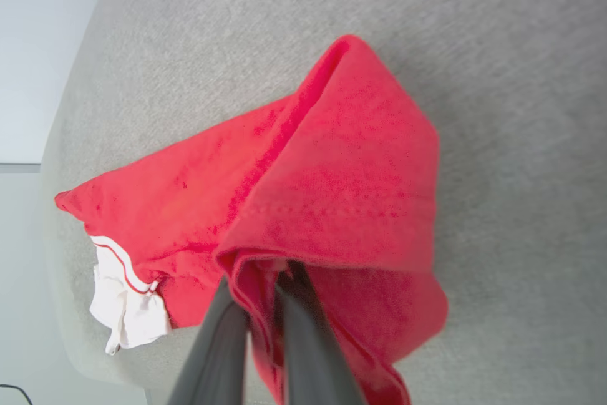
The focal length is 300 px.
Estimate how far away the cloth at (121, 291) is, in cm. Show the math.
Actual size ≈ 12.7 cm
Edges: (103, 236), (139, 344)
Size in pixels = √((139 - 103)² + (344 - 236)²) = 114 px
Depth = focal length × actual size / size in pixels = 300 × 12.7 / 114 = 33.4 cm
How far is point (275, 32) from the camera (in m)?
0.171
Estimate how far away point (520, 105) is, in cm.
10.7
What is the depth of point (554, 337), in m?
0.110
